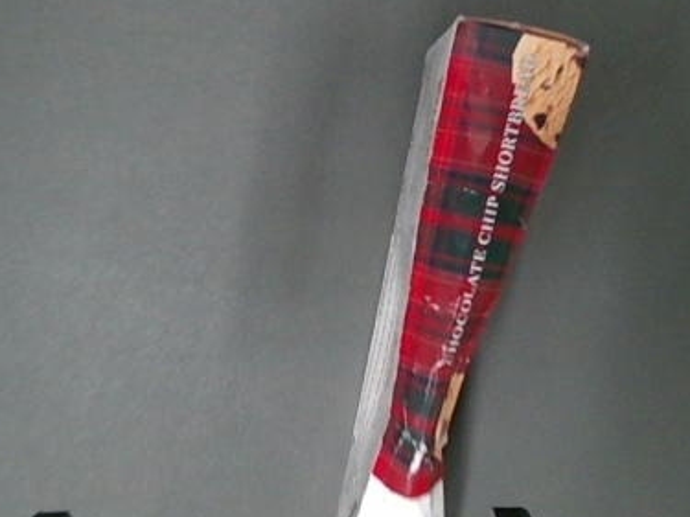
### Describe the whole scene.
A red tartan package labelled chocolate chip shortbread lies on a plain grey surface, right of the middle of the view. Pictures of biscuit appear on its printed side, and its lower end looks crumpled with a white part showing. Small dark tips, probably from the gripper, show at the bottom edge.

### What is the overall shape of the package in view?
Long and narrow, like a box

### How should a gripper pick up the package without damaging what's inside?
Grip it gently across its narrow width, since the contents could break if squeezed hard.

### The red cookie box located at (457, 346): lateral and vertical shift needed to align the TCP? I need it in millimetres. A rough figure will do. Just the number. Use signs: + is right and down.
[+50, -25]

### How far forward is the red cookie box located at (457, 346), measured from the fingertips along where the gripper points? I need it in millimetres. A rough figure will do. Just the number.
53

